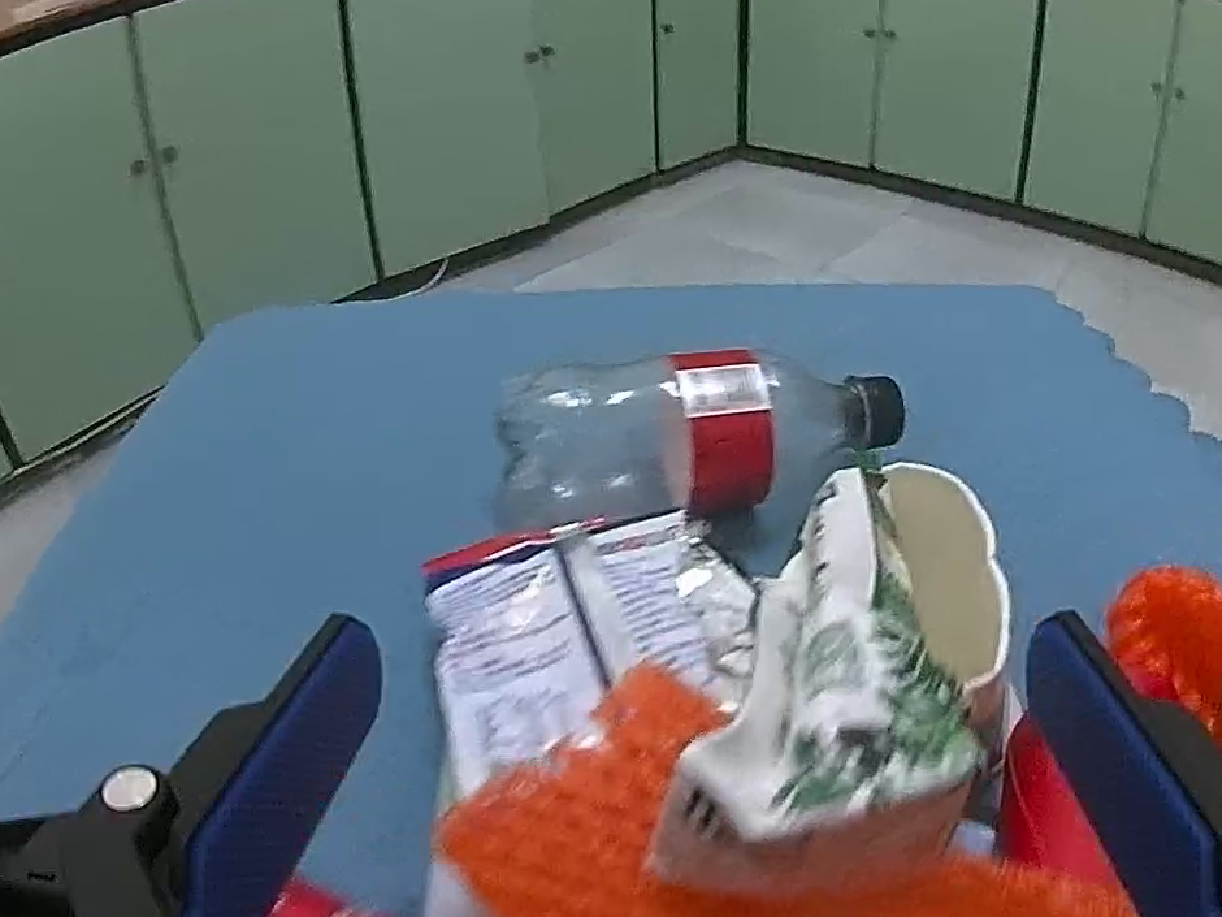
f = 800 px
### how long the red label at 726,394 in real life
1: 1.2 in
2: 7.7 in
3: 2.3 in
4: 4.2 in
3

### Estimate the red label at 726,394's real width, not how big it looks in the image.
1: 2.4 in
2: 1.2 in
2

